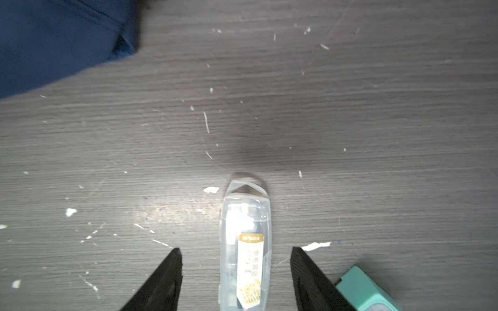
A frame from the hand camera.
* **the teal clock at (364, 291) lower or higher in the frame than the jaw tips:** lower
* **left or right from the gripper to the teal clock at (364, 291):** right
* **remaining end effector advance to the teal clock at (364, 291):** 2.2 cm
